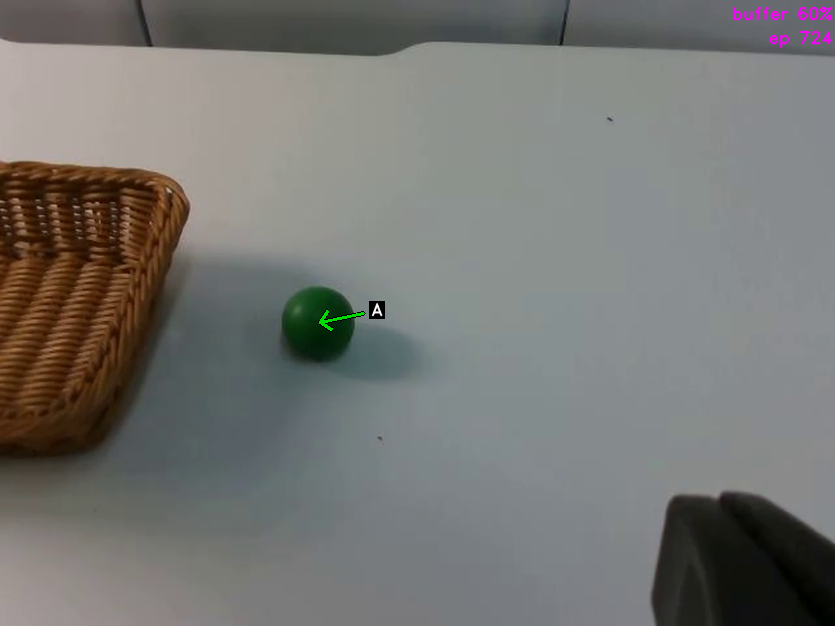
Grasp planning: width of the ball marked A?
Approximately 4.3 centimetres.

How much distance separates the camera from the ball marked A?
Approximately 46.5 centimetres.

